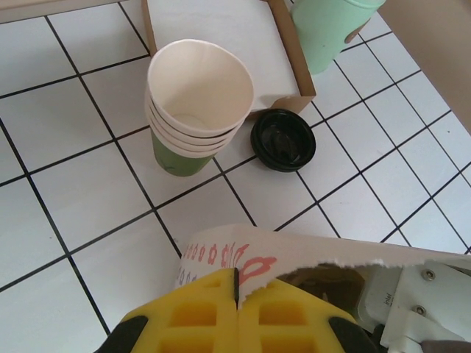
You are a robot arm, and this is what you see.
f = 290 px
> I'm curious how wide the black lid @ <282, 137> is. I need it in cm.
About 8.7 cm.
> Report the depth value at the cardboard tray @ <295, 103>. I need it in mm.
About 407 mm.
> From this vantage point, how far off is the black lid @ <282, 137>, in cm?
About 41.0 cm.
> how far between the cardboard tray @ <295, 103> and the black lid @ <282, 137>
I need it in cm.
About 5.2 cm.
